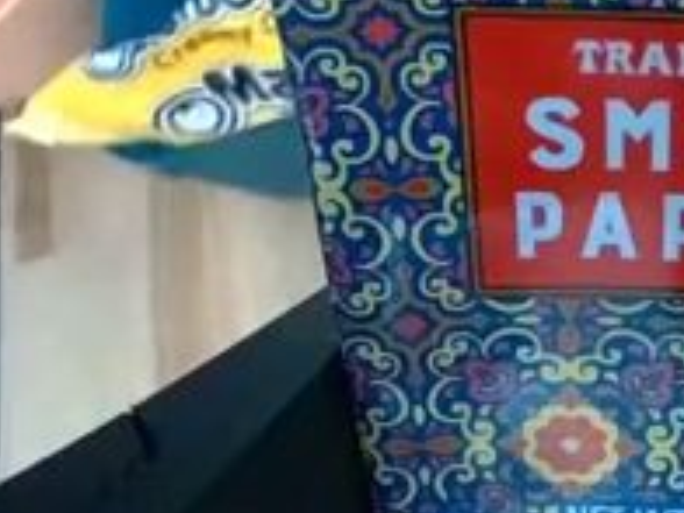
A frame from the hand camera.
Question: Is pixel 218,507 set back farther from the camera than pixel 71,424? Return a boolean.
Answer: False

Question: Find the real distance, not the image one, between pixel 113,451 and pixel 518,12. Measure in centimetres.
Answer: 3.6 centimeters.

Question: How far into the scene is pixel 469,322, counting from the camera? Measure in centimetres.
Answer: 7.9 centimeters.

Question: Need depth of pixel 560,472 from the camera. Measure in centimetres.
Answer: 8.5 centimeters.

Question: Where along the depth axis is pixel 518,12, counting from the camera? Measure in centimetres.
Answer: 6.5 centimeters.

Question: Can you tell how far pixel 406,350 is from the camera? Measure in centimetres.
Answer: 8.2 centimeters.

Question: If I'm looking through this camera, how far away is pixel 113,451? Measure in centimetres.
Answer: 7.6 centimeters.

